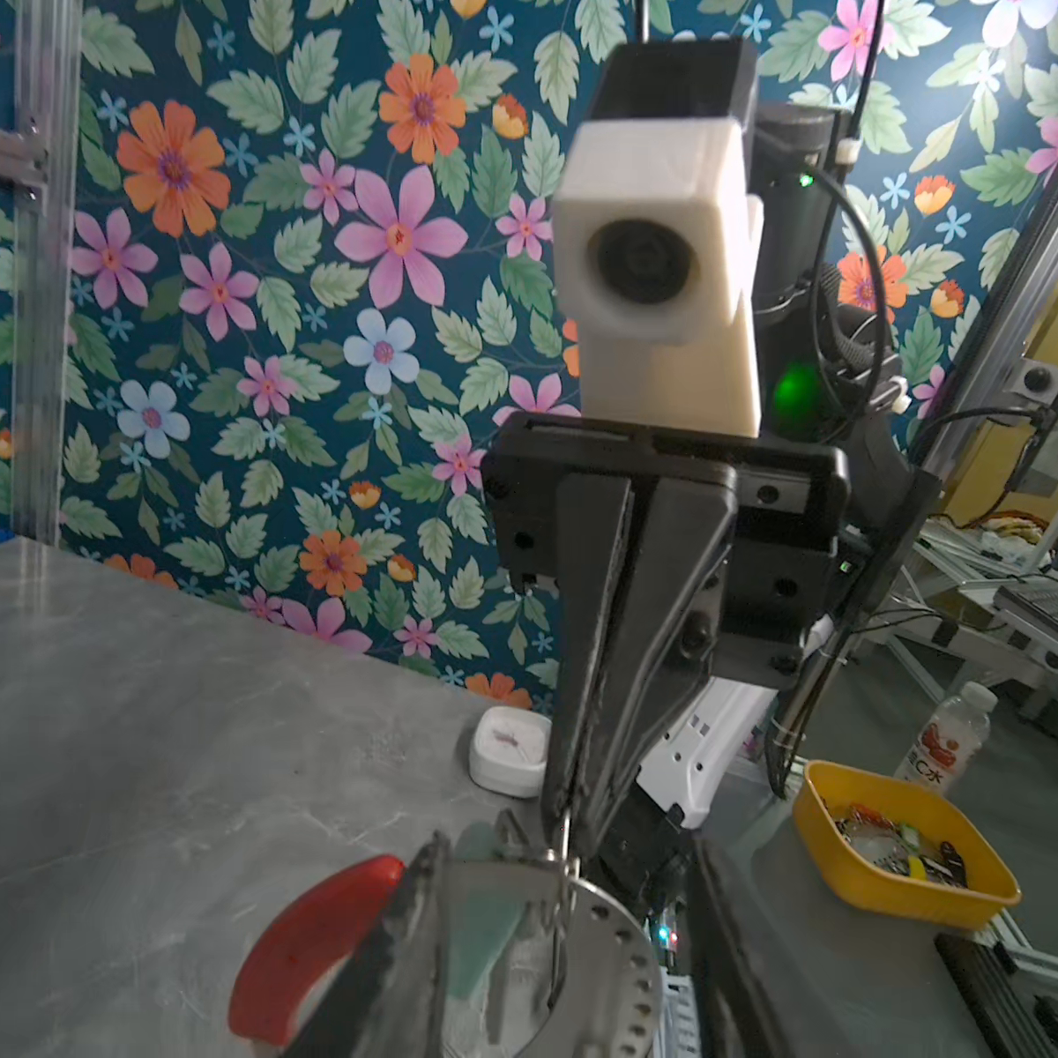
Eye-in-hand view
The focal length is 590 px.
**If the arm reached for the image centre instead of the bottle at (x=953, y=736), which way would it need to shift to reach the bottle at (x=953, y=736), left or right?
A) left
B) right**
B) right

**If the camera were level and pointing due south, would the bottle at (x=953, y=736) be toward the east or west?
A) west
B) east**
A) west

